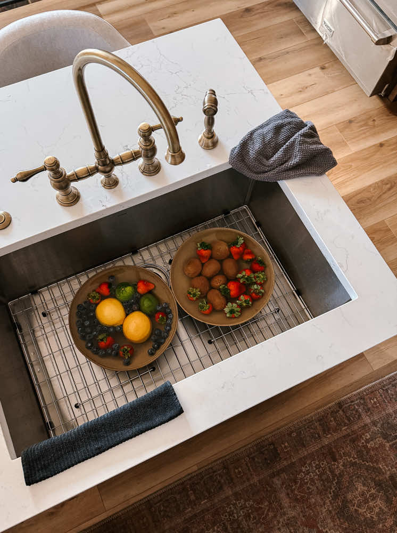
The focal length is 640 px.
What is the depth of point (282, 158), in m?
1.451
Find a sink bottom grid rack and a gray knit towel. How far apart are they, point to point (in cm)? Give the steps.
Sink bottom grid rack: at (179, 361), depth ≈ 153.3 cm
Gray knit towel: at (99, 434), depth ≈ 127.7 cm
Gap across the image ≈ 18.5 cm
Depth gap = 153.3 - 127.7 = 25.6 cm
Distance = sqrt(gap across the image^2 + depth gap^2) = sqrt(18.5^2 + 25.6^2) = 31.6 cm
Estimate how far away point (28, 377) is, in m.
1.504
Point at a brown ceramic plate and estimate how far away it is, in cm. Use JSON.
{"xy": [120, 337], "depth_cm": 150.0}
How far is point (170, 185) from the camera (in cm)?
146.5
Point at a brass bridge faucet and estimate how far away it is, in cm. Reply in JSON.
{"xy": [97, 142], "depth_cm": 124.1}
